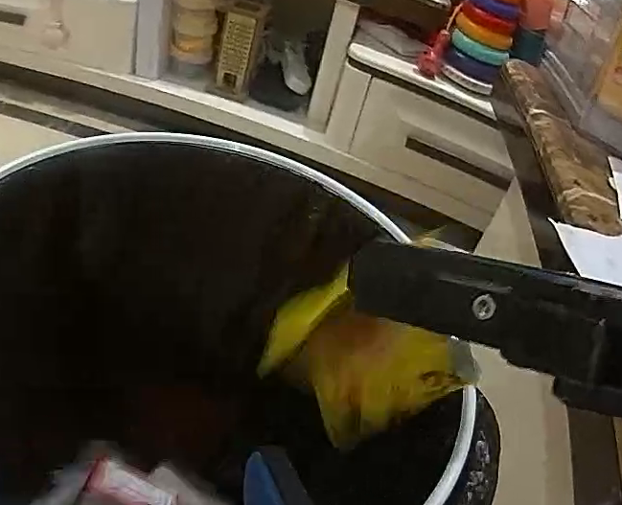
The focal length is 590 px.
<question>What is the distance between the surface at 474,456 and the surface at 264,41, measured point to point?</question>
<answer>Close to 1.11 m.</answer>
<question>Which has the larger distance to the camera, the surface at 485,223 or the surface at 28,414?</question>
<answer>The surface at 485,223 is deeper.</answer>
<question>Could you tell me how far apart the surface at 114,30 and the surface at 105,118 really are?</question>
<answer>Close to 0.20 m.</answer>
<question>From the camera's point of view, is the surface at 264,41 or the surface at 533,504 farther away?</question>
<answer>I'd go with the surface at 264,41.</answer>
